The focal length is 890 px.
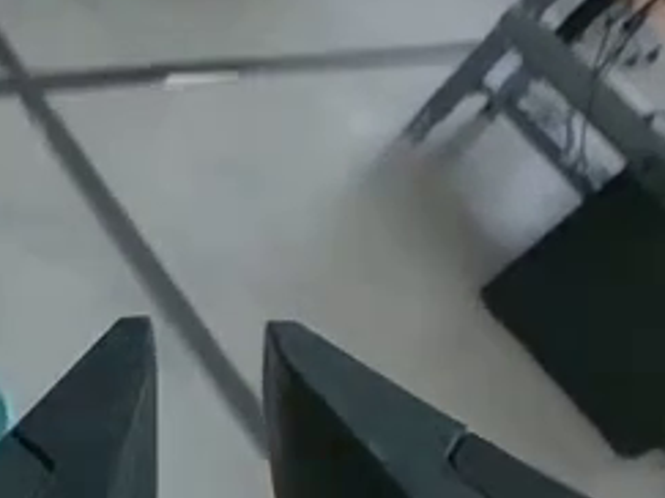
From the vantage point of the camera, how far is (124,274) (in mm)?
1917

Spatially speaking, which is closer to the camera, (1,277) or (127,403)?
(127,403)

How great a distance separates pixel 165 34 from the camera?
265.7 cm

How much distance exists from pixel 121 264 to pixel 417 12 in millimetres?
2311

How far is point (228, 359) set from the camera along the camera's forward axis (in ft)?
6.379

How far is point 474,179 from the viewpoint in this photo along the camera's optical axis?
10.280ft

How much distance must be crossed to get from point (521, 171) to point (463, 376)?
1.185m

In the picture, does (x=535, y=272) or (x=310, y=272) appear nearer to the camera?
(x=310, y=272)

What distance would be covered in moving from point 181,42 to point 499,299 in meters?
1.187

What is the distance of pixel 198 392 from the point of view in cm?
183.2

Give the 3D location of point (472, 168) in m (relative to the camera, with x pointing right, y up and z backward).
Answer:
(0.455, 0.278, -3.181)

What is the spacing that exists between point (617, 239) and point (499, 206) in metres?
0.709

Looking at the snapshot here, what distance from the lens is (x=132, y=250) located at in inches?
77.91

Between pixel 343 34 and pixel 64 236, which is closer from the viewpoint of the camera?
pixel 64 236

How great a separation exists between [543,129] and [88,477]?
3.100 m

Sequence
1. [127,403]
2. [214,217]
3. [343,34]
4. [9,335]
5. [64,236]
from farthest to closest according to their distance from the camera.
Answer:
[343,34]
[214,217]
[64,236]
[9,335]
[127,403]

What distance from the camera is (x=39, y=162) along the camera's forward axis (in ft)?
6.510

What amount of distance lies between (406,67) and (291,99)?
2.569 ft

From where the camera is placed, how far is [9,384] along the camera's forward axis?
1573 millimetres

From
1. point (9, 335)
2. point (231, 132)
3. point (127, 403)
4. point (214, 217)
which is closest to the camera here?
point (127, 403)

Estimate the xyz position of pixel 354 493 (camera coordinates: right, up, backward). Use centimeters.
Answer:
(0.1, -2.0, -7.7)

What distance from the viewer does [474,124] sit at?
3418mm

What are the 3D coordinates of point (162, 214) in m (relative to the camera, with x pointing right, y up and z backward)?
(-0.408, 0.082, -2.117)
